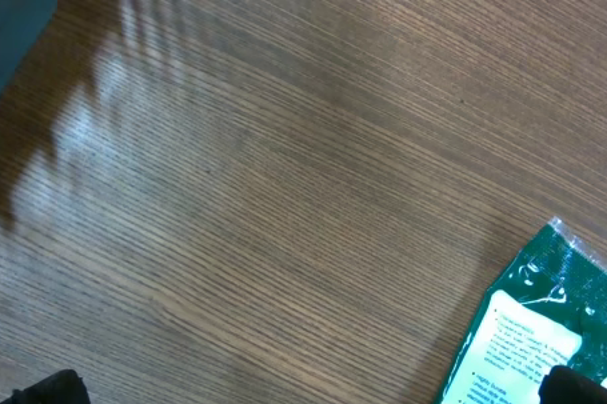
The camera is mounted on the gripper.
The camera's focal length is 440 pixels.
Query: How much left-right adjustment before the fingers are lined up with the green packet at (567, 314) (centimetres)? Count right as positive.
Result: +13.4
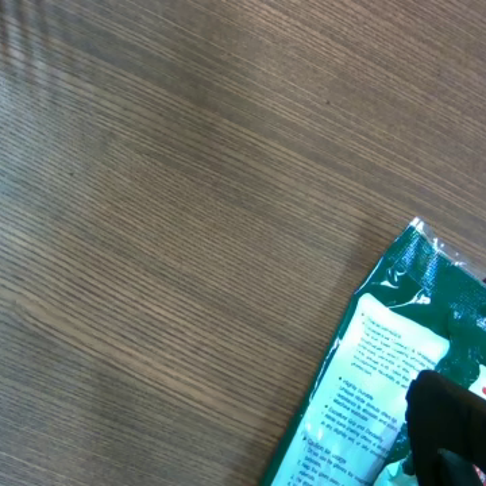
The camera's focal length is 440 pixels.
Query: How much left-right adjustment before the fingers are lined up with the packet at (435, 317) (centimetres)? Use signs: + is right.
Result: +13.4
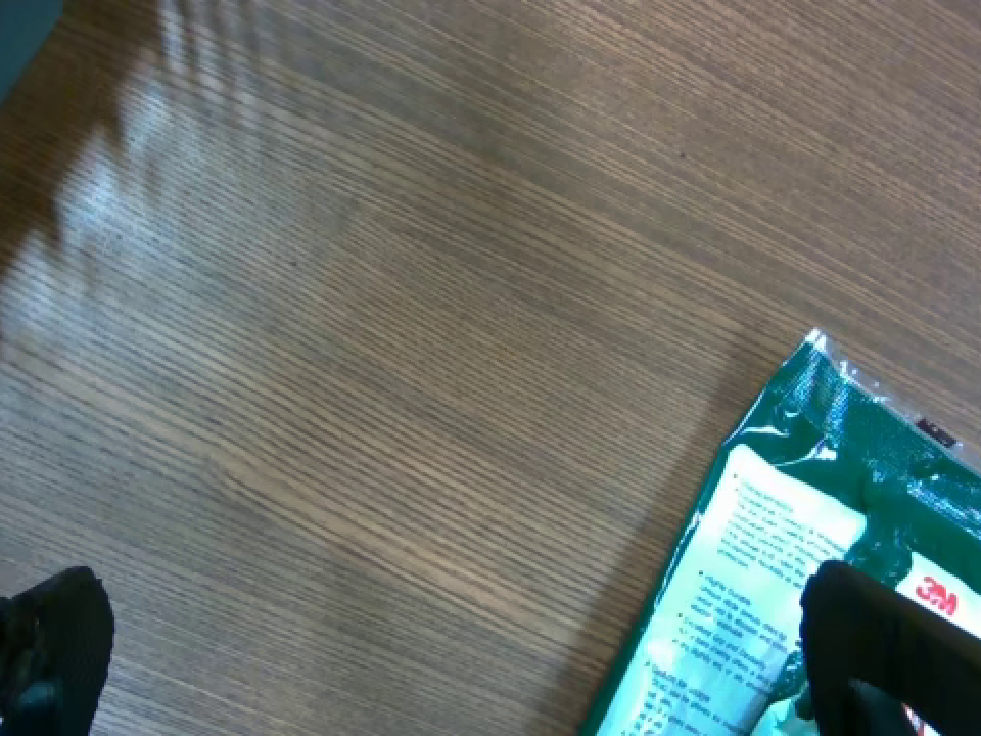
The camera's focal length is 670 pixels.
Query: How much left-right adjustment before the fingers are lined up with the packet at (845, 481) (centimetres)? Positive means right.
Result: +13.4
